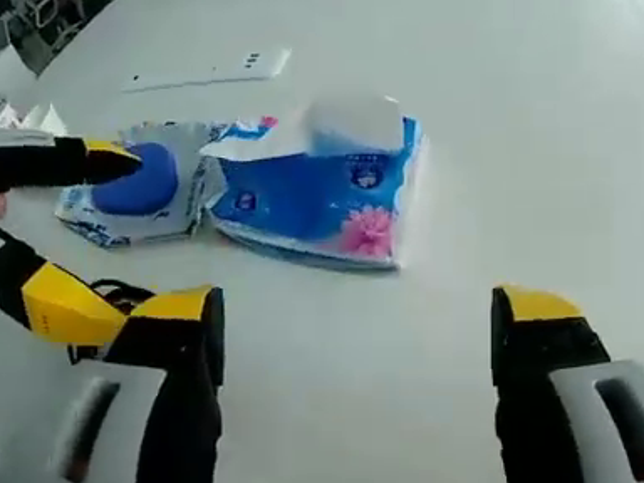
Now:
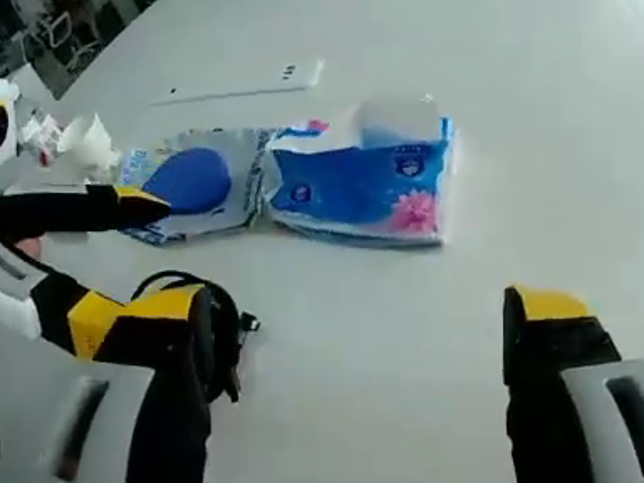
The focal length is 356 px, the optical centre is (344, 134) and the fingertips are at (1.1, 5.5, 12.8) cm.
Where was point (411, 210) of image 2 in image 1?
[364, 230]
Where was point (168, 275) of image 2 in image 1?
[108, 284]
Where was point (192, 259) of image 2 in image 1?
[135, 266]
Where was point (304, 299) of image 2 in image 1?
[255, 314]
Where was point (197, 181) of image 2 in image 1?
[145, 179]
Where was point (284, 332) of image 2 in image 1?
[239, 345]
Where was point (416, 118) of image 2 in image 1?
[374, 122]
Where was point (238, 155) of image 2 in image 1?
[188, 152]
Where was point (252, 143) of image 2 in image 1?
[203, 139]
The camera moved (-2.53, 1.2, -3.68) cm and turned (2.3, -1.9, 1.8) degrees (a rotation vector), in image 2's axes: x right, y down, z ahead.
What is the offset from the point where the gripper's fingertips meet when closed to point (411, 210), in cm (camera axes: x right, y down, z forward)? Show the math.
In image 1: (364, 230)
Lens distortion: small
Corrected for the turn = (364, 230) rotated by (-2.3, 1.9, -1.8) degrees = (379, 245)
Disparity in y = 245 - 210 = 35 px
Pixels from centre = 245 - 134 = 111 px
Depth = (focal length * move down - pixels from centre * move ahead) / disparity = (356 * 1.2 - 111 * (-3.68)) / 35 = (427.2 - (-408.48)) / 35 = 835.68 / 35 = 23.9 cm
Right of the camera ~ 4.6 cm
Down from the camera ~ 5.3 cm
From the fingertips = (right, down, depth) - fingertips = (4.6, 5.3, 23.9) - (1.1, 5.5, 12.8) = (3.5, -0.2, 11.1) cm
Between the fingers? no
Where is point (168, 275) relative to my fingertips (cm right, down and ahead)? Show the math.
In image 1: (108, 284)
Lens distortion: too large to triangulate
Depth by eye ~ 27.2 cm
Right of the camera ~ -15.8 cm
Down from the camera ~ 12.7 cm
From the fingertips = (right, down, depth) - fingertips = (-15.8, 12.7, 27.2) - (1.1, 5.5, 12.8) = (-16.9, 7.2, 14.4) cm
Between the fingers? no
